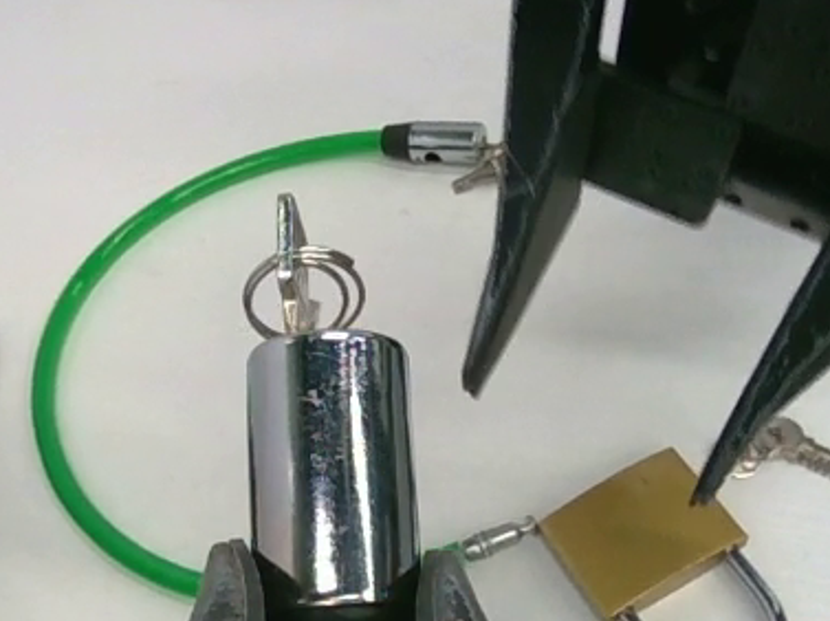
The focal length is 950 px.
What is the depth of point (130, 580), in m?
0.442
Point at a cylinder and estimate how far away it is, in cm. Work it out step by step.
Position in the image: (326, 379)
Edge pixels: (252, 471), (410, 465)
Apparent size = √((410 − 252)² + (471 − 465)²) = 158 px
Actual size ≈ 2.2 cm
Depth = focal length × actual size ÷ apparent size = 950 × 2.2 ÷ 158 = 13.2 cm
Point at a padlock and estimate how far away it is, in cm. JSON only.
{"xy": [639, 542], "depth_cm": 38.0}
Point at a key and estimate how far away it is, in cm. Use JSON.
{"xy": [793, 445], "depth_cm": 40.0}
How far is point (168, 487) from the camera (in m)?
0.464
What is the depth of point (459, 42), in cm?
59.1
